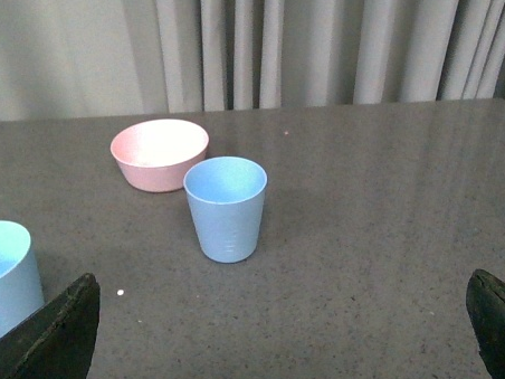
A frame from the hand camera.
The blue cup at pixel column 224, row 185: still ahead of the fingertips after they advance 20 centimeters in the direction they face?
yes

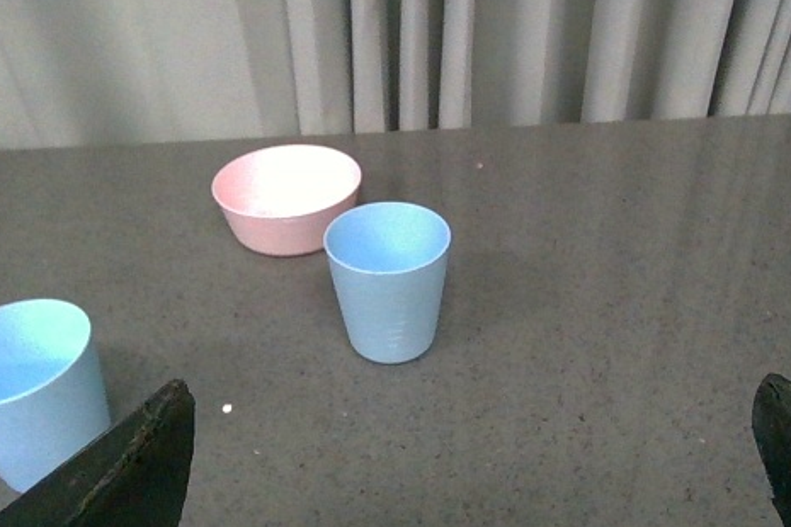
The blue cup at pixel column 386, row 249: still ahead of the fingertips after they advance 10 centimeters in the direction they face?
yes

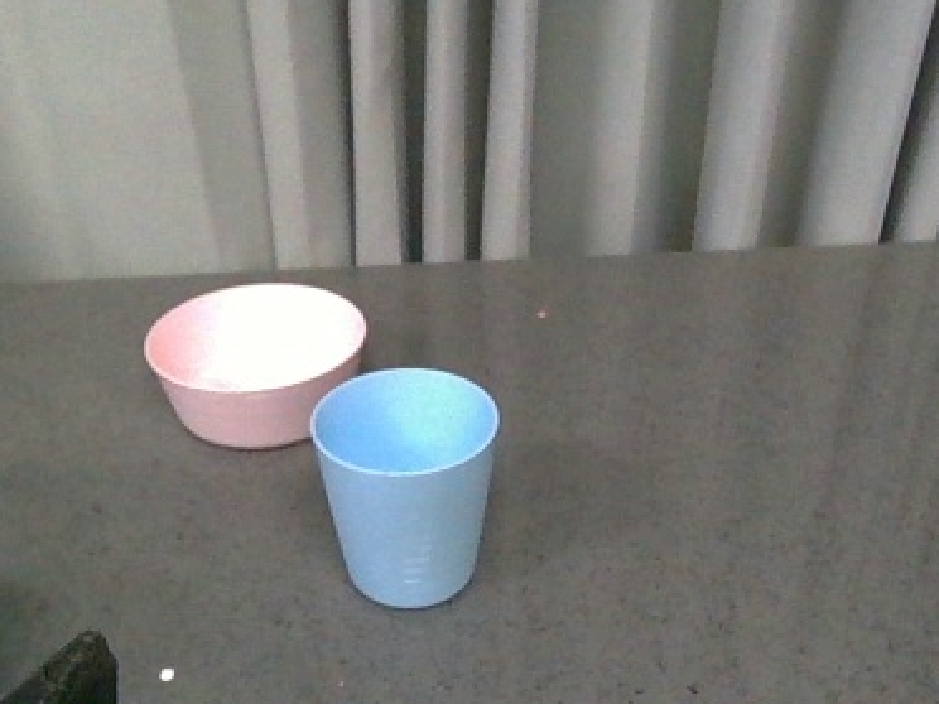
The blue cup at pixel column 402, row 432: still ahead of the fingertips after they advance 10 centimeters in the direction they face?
yes

